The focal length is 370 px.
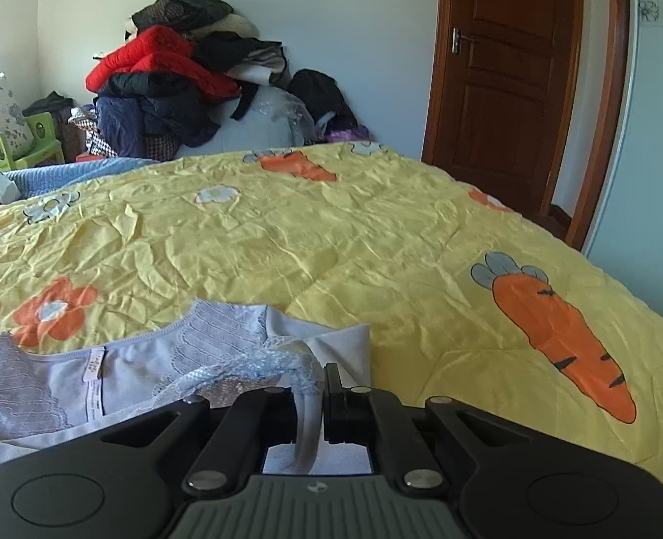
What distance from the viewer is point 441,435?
3.14 inches

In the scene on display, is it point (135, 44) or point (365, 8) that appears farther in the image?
point (365, 8)

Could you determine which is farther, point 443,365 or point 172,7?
point 172,7

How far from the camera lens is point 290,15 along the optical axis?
5.305 feet

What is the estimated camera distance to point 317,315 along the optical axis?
29.1 cm

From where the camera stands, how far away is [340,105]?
5.626 ft

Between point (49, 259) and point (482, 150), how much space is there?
6.799 ft

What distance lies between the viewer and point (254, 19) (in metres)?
1.629

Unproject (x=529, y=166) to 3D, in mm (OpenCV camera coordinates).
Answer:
(1189, -622, 1916)

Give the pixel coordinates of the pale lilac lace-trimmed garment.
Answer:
(134, 375)

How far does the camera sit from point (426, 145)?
1.958 m

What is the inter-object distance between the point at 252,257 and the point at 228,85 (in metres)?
1.372

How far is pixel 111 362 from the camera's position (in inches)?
9.13

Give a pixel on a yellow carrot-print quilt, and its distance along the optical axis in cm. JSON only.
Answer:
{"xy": [370, 252], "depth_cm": 38.2}

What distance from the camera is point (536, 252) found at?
40.4cm

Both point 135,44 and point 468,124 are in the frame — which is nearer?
point 135,44

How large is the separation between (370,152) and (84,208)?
514mm

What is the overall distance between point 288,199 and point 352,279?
0.649 feet

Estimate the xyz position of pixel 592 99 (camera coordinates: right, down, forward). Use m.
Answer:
(1.487, -0.977, 1.531)
